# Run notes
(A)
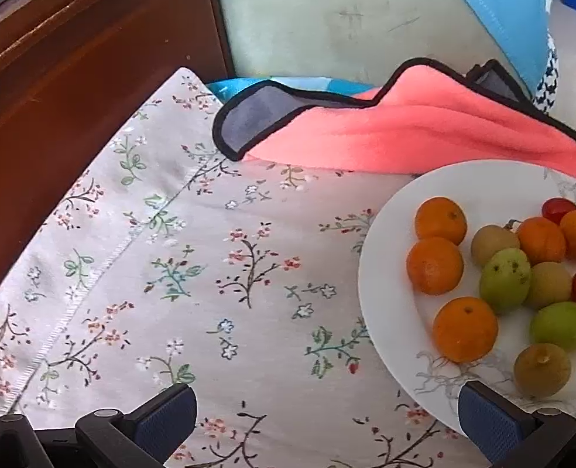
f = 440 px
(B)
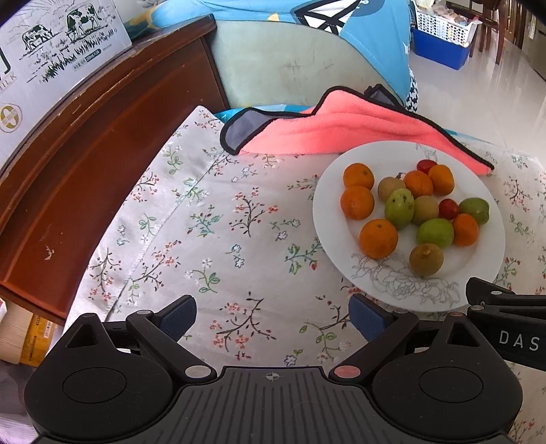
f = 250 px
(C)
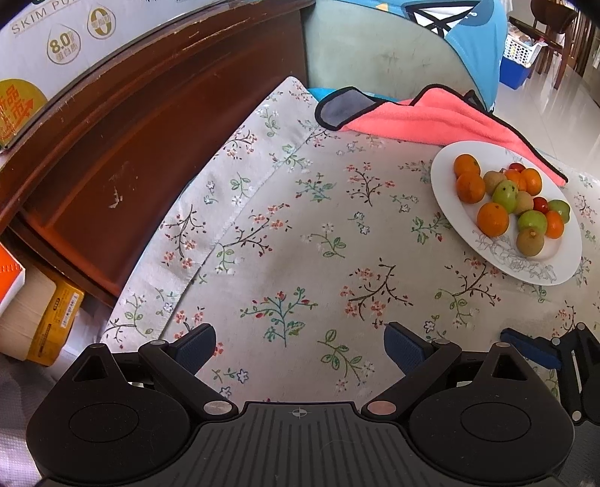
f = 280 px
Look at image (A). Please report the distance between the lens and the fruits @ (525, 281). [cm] It's about 20.4 centimeters away.
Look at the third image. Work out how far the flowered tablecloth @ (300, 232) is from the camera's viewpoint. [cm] 25.0 centimeters or so.
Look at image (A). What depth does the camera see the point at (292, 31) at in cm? I'd estimate 41.2 centimeters.
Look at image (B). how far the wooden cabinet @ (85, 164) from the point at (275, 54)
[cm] I'd say 31.3 centimeters.
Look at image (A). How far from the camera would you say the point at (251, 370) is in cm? The point at (251, 370) sits about 22.9 centimeters away.
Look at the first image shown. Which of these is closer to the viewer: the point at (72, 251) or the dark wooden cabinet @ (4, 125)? Looks like the dark wooden cabinet @ (4, 125).
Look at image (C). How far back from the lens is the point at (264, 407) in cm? It's about 6.1 centimeters away.
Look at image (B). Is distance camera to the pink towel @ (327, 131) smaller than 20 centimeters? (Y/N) N
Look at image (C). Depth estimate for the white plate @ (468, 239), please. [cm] I'd estimate 21.5 centimeters.
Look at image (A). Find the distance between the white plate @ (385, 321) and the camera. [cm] Roughly 22.2 centimeters from the viewpoint.
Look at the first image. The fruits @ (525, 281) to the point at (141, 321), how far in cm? Somewhere around 22.5 centimeters.
